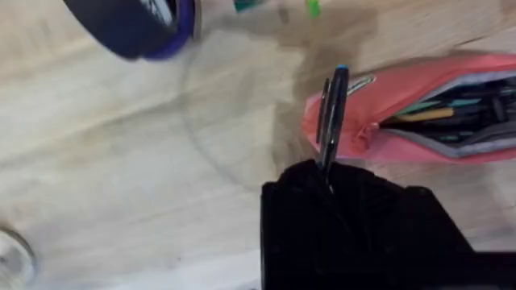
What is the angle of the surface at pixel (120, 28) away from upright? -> About 46°.
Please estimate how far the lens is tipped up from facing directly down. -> About 15°.
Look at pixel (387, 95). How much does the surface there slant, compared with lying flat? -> About 39°.
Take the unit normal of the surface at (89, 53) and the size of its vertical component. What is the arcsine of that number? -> About 90°.
